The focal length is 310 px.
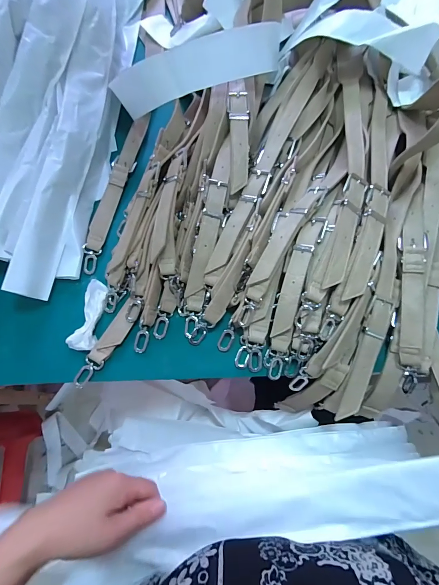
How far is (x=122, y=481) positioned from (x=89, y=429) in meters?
0.84

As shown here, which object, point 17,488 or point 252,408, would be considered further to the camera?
point 17,488

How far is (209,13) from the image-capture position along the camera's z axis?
55.6cm

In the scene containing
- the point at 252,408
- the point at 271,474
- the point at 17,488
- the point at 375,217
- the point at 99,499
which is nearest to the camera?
the point at 99,499

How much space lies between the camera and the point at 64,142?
43.8 centimetres

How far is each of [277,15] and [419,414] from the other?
1187mm

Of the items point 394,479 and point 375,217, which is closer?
point 394,479

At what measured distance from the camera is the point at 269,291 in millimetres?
393

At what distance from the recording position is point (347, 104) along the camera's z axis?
0.49 metres

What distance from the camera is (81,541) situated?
0.27 metres

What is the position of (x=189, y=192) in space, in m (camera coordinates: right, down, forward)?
(-0.043, -0.141, 0.435)

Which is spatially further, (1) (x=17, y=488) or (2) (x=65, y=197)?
(1) (x=17, y=488)

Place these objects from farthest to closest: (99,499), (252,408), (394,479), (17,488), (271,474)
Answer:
(17,488) > (252,408) > (271,474) > (394,479) > (99,499)

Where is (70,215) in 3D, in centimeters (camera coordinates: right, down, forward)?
(-21.7, -11.2, 45.0)

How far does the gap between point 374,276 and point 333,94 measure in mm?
355

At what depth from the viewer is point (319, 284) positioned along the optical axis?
14.57 inches

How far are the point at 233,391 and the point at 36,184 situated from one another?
1.592 ft

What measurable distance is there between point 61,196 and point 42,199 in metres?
0.03

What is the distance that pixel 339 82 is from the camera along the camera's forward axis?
0.54m

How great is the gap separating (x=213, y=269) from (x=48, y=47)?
0.40 m

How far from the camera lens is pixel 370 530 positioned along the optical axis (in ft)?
1.01

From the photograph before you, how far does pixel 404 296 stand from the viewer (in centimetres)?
39.5

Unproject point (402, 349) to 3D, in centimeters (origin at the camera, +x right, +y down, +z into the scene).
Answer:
(22.7, 7.1, 38.4)
